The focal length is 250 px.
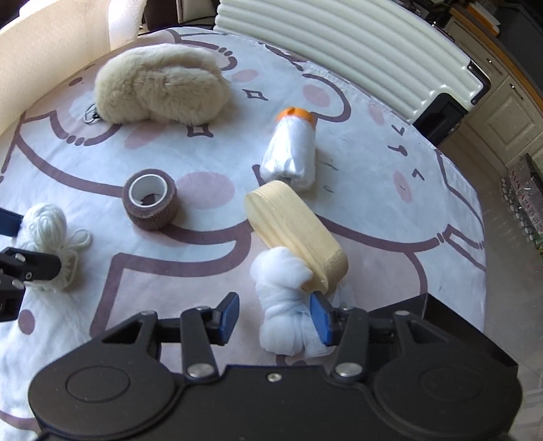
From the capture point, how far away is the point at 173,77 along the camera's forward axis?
0.181 m

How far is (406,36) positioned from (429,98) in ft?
0.361

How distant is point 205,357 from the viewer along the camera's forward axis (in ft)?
0.200

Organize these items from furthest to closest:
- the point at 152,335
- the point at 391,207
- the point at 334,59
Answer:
the point at 334,59
the point at 391,207
the point at 152,335

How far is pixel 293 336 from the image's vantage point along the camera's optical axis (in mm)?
133

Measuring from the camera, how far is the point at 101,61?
261 millimetres

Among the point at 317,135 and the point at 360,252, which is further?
the point at 317,135

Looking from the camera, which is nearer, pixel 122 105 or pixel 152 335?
pixel 152 335

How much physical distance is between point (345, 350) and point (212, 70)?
0.266m

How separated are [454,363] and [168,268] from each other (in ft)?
0.574

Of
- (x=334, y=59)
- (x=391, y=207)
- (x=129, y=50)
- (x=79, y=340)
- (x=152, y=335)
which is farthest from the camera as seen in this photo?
(x=334, y=59)

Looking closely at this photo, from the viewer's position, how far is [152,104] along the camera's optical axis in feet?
0.625

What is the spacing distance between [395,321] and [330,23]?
1.370 feet

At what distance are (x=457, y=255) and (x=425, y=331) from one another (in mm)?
271

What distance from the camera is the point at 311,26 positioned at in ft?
0.981

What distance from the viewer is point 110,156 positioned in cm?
19.3

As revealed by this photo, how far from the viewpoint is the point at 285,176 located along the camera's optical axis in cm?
20.3

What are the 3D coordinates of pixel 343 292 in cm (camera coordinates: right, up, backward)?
(4.6, -4.0, -16.8)

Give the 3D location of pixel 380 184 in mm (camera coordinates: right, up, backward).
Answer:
(122, 60, -275)

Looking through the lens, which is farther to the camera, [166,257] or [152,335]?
[166,257]

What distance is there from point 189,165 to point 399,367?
216 mm

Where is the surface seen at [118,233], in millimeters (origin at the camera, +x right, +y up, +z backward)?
(-123, 2, -169)

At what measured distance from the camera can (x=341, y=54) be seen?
1.060 ft
